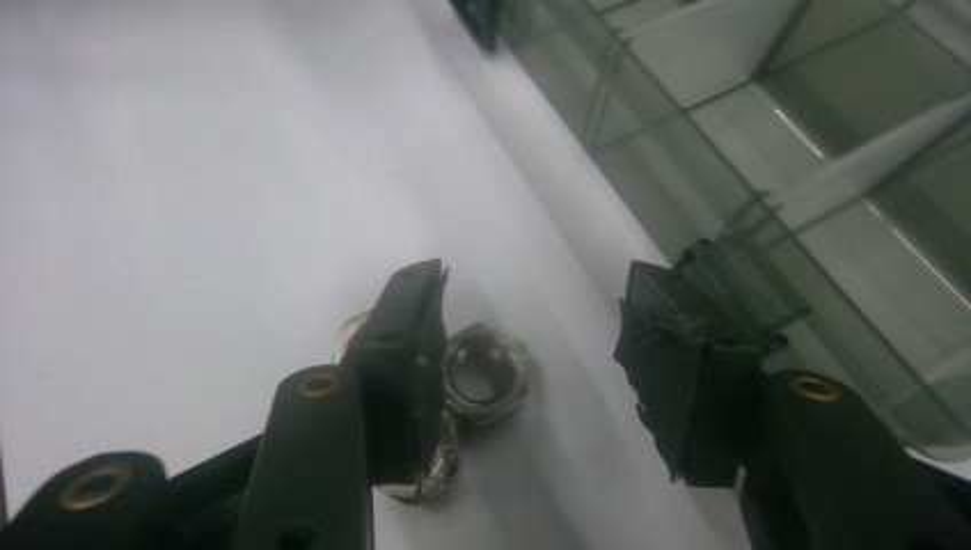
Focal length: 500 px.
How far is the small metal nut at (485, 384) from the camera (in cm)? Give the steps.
Actual size ≈ 2.3 cm
Opposite edges: (485, 326), (485, 425)
Apparent size = 425 - 326 = 99 px
Distance = focal length × actual size / apparent size = 500 × 2.3 / 99 = 11.6 cm
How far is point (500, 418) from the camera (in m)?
0.118
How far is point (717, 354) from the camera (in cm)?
6.6
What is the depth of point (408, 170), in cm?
14.7
